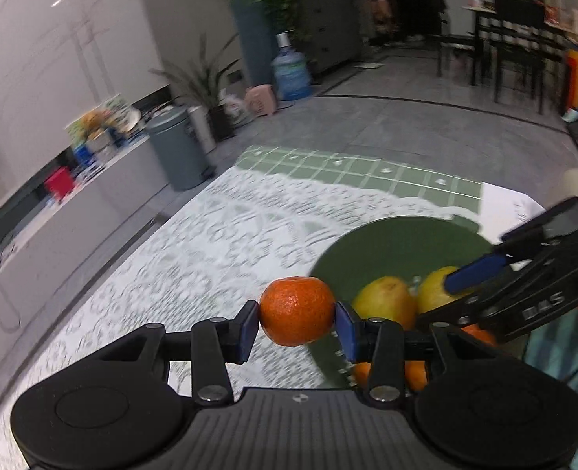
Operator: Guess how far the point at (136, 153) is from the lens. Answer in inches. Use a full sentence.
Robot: The distance between the lens and the point at (136, 153) is 53.3in.
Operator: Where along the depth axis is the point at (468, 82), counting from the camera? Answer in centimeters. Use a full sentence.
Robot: The distance from the camera to the point at (468, 82) is 203.0cm.
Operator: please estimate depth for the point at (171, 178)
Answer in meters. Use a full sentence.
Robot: The point at (171, 178) is at a depth of 1.474m.
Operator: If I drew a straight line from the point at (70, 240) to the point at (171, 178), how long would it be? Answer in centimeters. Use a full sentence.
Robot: Between the point at (70, 240) and the point at (171, 178), the distance is 64.2cm.
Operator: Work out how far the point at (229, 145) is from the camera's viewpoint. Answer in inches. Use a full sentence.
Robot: In this image, the depth of the point at (229, 145) is roughly 70.9in.
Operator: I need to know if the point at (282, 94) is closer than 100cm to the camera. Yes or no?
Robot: no
